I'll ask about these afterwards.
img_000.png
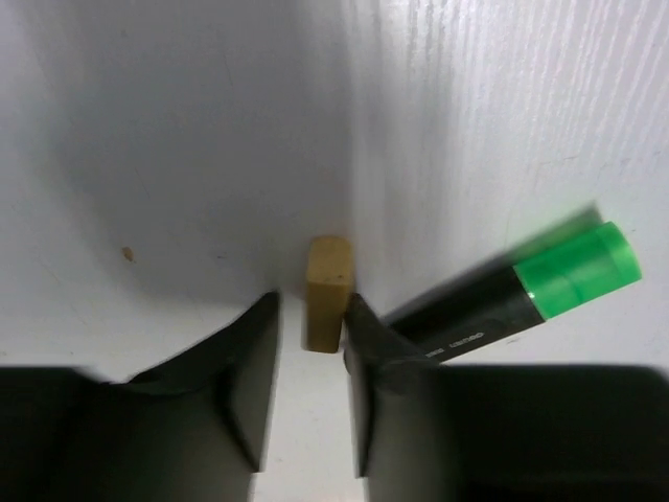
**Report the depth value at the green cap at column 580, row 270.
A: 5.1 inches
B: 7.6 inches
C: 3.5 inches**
A

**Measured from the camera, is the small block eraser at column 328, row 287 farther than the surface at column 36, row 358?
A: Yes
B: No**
B

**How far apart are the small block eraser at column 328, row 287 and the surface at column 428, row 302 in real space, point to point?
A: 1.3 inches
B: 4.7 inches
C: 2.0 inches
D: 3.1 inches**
C

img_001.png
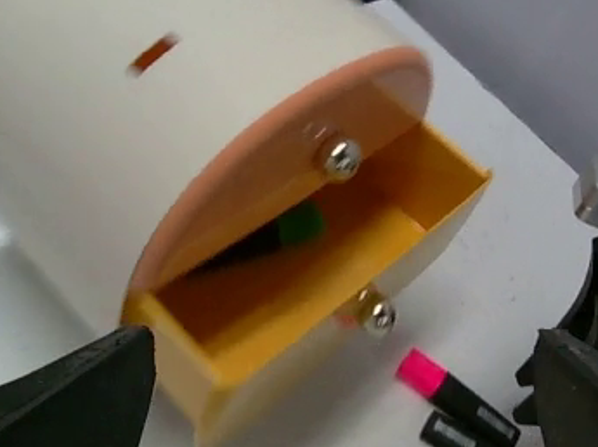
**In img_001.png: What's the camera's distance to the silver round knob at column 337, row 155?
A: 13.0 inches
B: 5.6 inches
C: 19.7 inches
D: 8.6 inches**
A

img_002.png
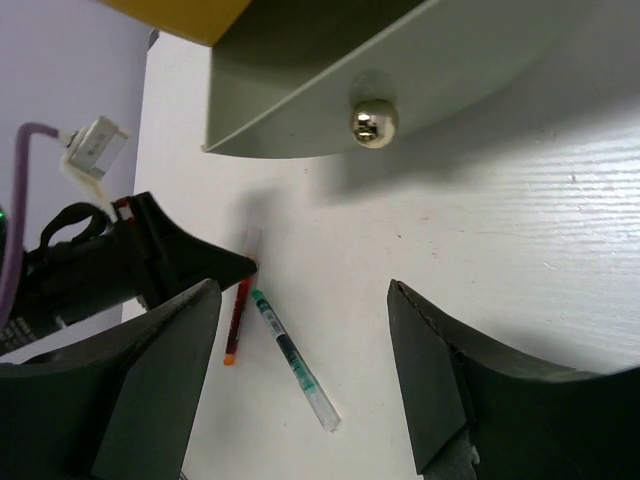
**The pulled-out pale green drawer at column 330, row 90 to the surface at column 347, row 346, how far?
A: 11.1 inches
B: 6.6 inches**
B

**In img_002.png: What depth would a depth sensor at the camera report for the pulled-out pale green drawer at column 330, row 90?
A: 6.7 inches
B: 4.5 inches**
A

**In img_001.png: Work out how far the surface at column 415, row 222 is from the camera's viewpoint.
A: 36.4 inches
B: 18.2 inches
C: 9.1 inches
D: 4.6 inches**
B

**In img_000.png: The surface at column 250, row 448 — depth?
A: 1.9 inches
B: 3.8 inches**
B

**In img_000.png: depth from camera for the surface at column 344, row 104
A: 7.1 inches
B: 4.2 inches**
B

